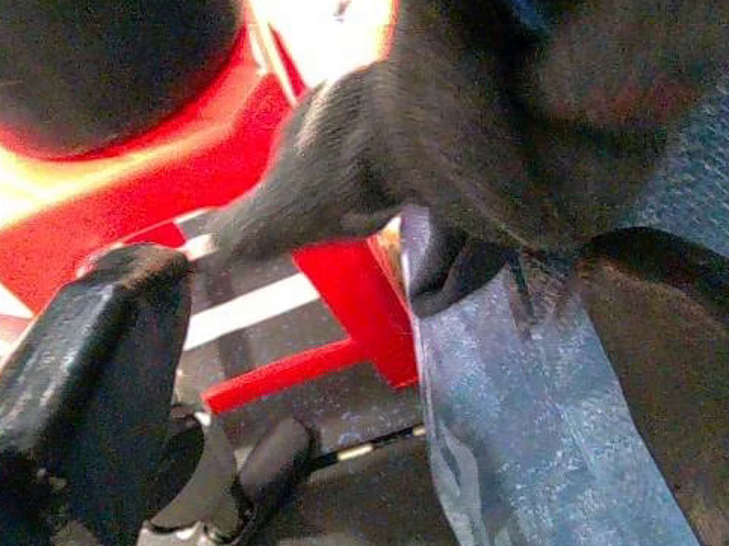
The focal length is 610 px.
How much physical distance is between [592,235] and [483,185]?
0.018 metres

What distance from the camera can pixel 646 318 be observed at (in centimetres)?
8.3

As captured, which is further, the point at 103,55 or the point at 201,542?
the point at 201,542

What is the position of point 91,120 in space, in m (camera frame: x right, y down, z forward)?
(-0.158, -0.089, 0.350)

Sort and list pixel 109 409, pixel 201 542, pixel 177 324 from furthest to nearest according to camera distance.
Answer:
pixel 201 542
pixel 177 324
pixel 109 409

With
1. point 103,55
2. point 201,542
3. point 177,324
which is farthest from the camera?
point 201,542

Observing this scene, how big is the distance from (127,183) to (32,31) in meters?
0.092

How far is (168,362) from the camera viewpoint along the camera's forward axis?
82 mm

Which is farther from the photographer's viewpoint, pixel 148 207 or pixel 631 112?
pixel 148 207

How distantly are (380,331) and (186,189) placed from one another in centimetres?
34.1

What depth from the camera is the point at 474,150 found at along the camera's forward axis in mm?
76

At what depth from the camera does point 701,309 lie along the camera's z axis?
0.239 feet

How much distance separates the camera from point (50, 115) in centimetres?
34.4

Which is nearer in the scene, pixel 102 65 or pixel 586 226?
pixel 586 226

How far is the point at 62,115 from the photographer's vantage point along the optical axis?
0.345m

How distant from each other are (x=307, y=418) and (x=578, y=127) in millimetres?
705

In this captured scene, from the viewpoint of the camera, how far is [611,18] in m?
0.062

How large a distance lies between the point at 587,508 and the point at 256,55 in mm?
310

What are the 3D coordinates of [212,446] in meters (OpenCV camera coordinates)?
(-0.115, 0.131, 0.456)

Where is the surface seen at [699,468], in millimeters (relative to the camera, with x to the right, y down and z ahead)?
(41, 24, 77)

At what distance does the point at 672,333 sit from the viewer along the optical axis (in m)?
0.079

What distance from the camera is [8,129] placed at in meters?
0.358
